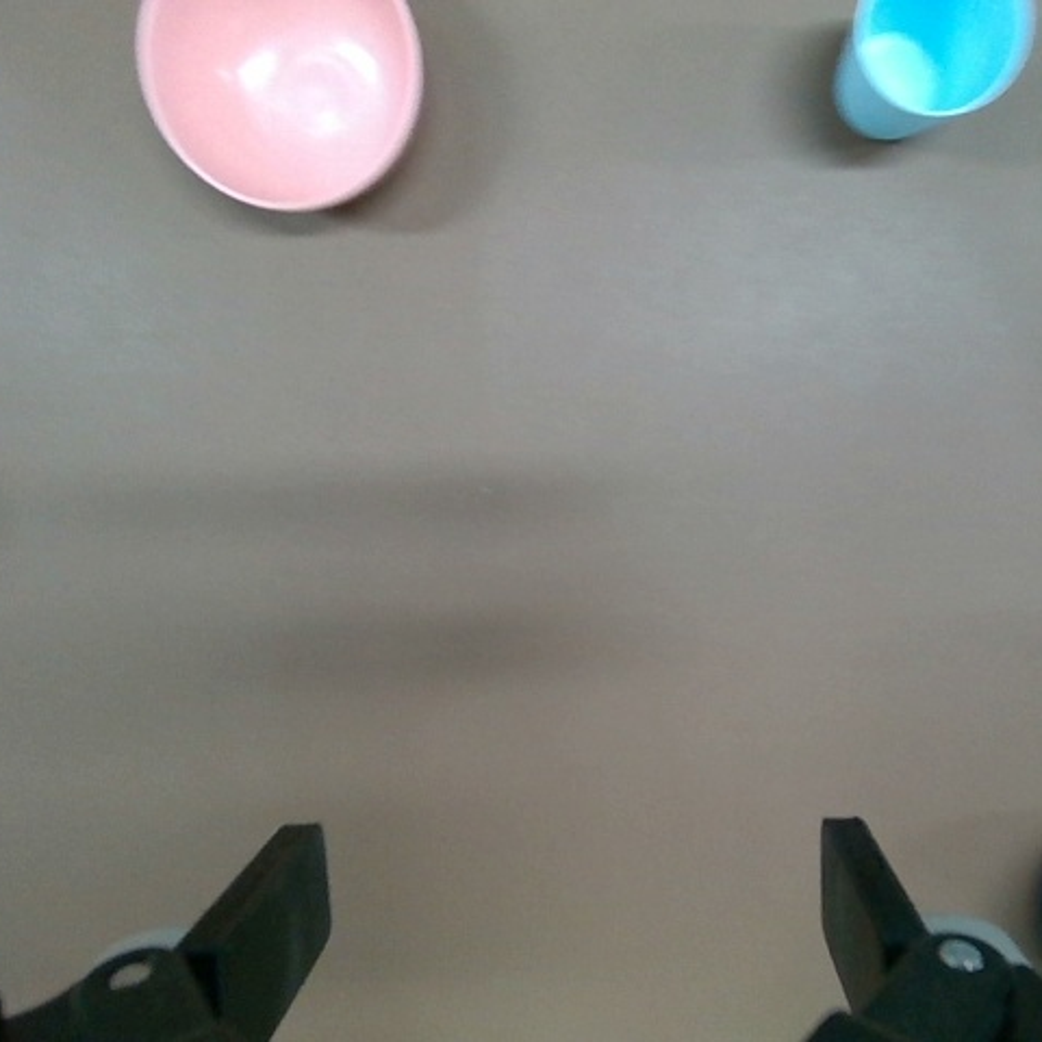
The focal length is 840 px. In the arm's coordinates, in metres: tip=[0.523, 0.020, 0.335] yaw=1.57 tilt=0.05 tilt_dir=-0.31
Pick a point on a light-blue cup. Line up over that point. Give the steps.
Light-blue cup: pixel (923, 64)
Where the gripper would land: (617, 530)
Offset right in the image ≈ 0.168 m
Offset up in the image ≈ 0.252 m
Image right, in the arm's axes = (cos(yaw), sin(yaw)) = (cos(1.57), sin(1.57)) = (0.001, 1.000)
Image up, in the arm's axes = (-sin(yaw), cos(yaw)) = (-1.000, 0.001)
Move = offset right · image right + offset up · image up = 0.168 · (0.001, 1.000) + 0.252 · (-1.000, 0.001) = (-0.252, 0.168) m
New position = tip + move = (0.523, 0.020) + (-0.252, 0.168) = (0.271, 0.188) m
Length of the move = √((-0.252)² + 0.168²) = 0.303 m
Lined up to begin with (within 0.02 m)? 0.303 ≥ 0.02, so no
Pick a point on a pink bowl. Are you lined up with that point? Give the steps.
Pink bowl: pixel (287, 98)
Where the gripper would land: (617, 530)
Offset right in the image ≈ -0.170 m
Offset up in the image ≈ 0.237 m
Image right, in the arm's axes = (cos(yaw), sin(yaw)) = (cos(1.57), sin(1.57)) = (0.001, 1.000)
Image up, in the arm's axes = (-sin(yaw), cos(yaw)) = (-1.000, 0.001)
Move = offset right · image right + offset up · image up = -0.170 · (0.001, 1.000) + 0.237 · (-1.000, 0.001) = (-0.237, -0.170) m
New position = tip + move = (0.523, 0.020) + (-0.237, -0.170) = (0.286, -0.150) m
Length of the move = √((-0.237)² + (-0.170)²) = 0.292 m
Lined up (within 0.02 m)? 0.292 ≥ 0.02, so no
